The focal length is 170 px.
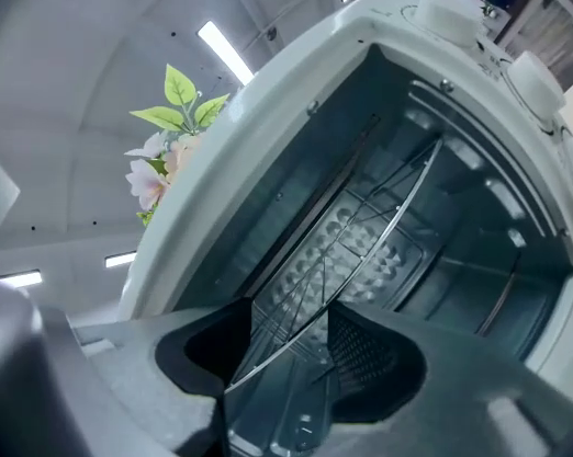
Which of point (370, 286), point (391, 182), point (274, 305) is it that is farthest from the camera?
point (274, 305)

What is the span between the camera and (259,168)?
6.4 cm

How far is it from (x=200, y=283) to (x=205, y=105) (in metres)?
0.186

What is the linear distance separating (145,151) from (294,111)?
21.1 centimetres

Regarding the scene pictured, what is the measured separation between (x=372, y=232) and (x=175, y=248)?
29.0 centimetres

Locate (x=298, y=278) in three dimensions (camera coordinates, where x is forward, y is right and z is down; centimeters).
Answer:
(30.5, 2.1, 9.5)

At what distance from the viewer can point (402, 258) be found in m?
0.258

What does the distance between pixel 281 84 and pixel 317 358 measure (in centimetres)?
39.2

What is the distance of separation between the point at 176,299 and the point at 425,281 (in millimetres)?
308

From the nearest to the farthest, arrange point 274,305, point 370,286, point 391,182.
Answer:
point 391,182 → point 370,286 → point 274,305

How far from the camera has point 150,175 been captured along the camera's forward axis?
5.94 inches

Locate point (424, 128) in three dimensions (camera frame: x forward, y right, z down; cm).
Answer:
(7.8, 8.9, -6.4)

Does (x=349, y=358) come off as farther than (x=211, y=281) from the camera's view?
No

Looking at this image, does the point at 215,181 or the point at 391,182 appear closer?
the point at 215,181

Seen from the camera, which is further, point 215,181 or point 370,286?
point 370,286

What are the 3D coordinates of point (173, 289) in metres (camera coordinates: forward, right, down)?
(0.070, -0.054, 0.030)

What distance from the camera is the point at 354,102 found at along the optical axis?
0.074 metres

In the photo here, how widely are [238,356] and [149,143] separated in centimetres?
24.1

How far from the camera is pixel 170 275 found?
6.6 cm

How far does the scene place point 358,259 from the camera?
0.278 meters

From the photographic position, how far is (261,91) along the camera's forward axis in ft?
0.175

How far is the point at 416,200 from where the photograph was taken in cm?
16.2

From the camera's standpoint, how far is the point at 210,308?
0.073m
